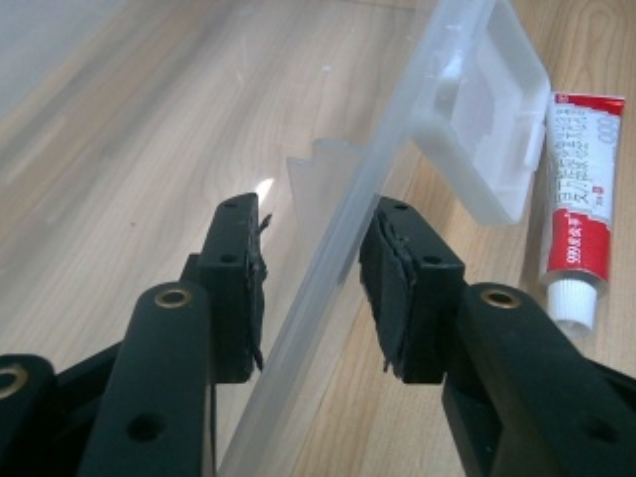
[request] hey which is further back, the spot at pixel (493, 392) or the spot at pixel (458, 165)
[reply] the spot at pixel (458, 165)
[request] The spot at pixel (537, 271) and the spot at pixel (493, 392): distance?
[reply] around 14.2 centimeters
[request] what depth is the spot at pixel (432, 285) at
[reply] around 7.9 centimeters
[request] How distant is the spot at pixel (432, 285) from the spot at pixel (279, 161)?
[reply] around 15.8 centimeters
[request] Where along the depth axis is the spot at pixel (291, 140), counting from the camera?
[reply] around 23.2 centimeters
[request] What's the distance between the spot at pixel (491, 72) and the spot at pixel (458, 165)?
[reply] around 4.5 centimeters
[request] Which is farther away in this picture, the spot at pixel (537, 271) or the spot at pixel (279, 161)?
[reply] the spot at pixel (279, 161)
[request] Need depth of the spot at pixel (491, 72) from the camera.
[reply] around 14.9 centimeters
